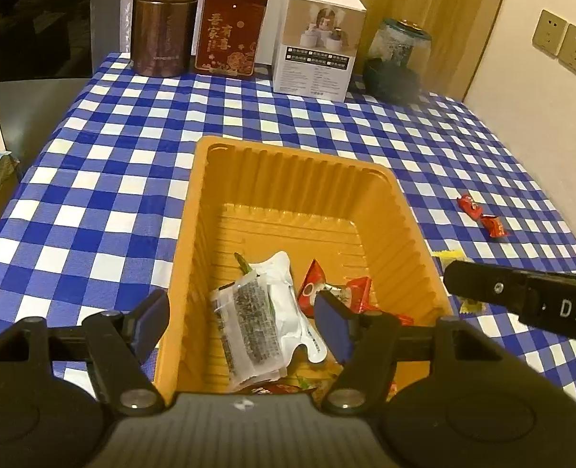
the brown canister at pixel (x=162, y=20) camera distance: 0.479 m
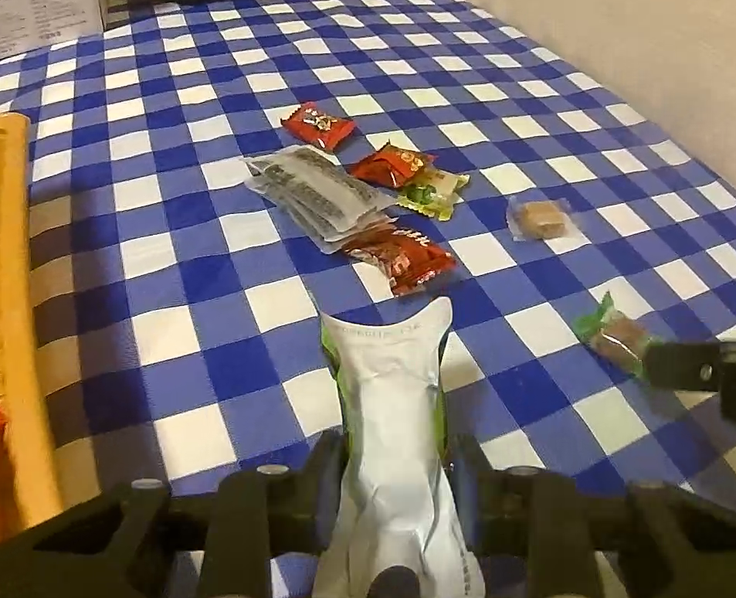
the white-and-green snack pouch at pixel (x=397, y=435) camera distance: 0.151 m
